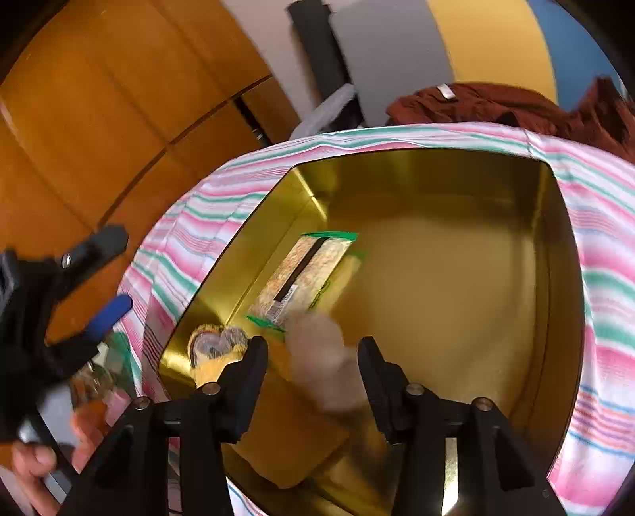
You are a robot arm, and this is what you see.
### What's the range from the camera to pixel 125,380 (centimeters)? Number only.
30.2

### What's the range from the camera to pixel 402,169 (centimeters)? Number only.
20.7

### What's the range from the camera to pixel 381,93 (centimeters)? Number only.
65.3

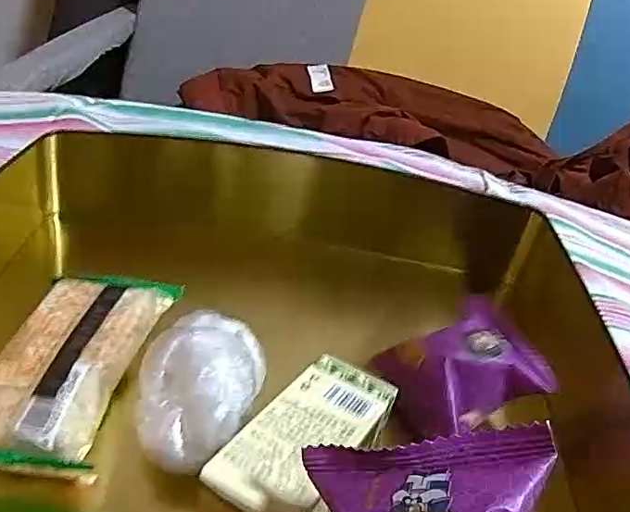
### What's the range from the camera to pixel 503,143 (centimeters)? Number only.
90.3

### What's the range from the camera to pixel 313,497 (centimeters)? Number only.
13.8

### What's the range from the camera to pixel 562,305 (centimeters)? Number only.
23.9

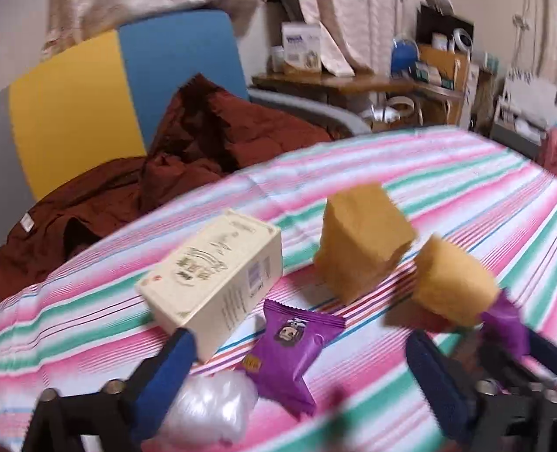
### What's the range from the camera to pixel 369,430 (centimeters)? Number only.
11.3

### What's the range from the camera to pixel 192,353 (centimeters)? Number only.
10.1

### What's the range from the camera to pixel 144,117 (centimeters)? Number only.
65.5

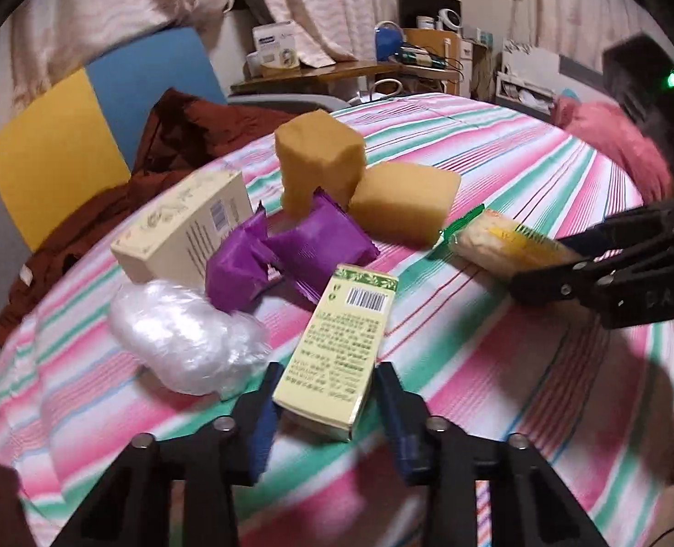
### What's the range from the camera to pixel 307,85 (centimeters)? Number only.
75.7

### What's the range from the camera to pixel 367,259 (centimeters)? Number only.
16.8

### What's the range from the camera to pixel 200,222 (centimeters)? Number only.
15.8

